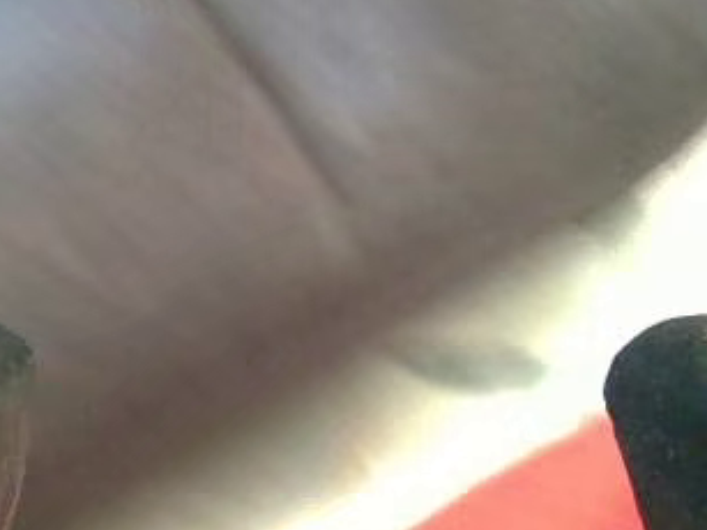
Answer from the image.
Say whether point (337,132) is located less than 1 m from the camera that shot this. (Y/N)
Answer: Y
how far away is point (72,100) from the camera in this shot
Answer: About 54.8 cm.
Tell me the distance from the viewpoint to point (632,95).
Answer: That's 86.0 cm.
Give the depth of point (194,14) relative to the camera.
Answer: I'd say 62.8 cm.
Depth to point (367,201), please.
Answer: Looks like 66.3 cm.
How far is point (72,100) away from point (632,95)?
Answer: About 51.8 cm apart.
